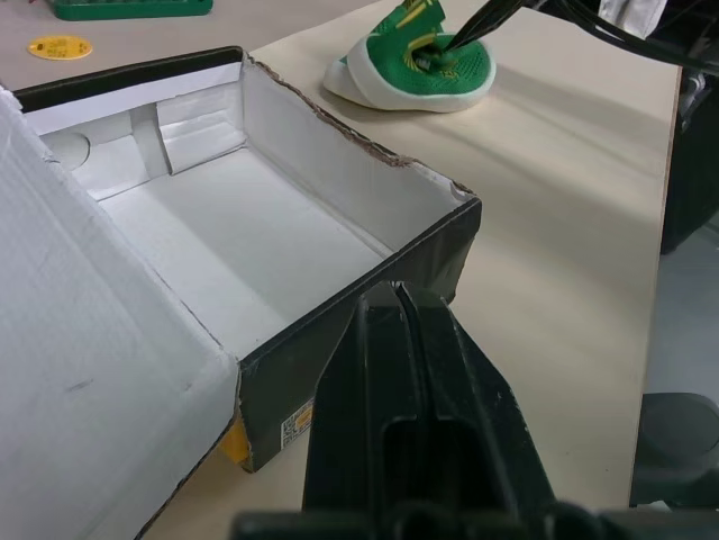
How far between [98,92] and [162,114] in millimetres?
36

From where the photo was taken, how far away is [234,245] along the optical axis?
235mm

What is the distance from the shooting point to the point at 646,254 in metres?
0.29

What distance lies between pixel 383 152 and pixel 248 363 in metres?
0.13

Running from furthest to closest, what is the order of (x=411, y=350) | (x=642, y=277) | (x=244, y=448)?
(x=642, y=277), (x=244, y=448), (x=411, y=350)

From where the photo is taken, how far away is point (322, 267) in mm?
235

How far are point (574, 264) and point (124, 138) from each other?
268 millimetres

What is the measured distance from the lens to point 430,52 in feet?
1.19

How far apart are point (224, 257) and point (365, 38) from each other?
0.711ft

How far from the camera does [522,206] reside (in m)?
0.30

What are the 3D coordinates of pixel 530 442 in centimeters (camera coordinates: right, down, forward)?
(2.3, 2.4, 6.0)

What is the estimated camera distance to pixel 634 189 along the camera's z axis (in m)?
0.35

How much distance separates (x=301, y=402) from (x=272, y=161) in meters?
0.18

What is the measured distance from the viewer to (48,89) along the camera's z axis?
0.621 ft

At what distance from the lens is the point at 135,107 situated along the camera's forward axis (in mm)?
224

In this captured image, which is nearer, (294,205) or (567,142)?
(294,205)

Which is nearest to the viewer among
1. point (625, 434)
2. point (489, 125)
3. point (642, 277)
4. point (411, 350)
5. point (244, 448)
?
point (411, 350)

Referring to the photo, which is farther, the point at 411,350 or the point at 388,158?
the point at 388,158

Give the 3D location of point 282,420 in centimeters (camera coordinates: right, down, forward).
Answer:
(-2.6, 5.0, 14.7)

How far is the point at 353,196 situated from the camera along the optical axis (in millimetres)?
241

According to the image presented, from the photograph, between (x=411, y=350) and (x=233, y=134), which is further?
(x=233, y=134)

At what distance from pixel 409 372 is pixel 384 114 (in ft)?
1.08

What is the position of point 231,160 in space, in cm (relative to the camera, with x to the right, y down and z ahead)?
(-8.1, -7.1, 28.1)
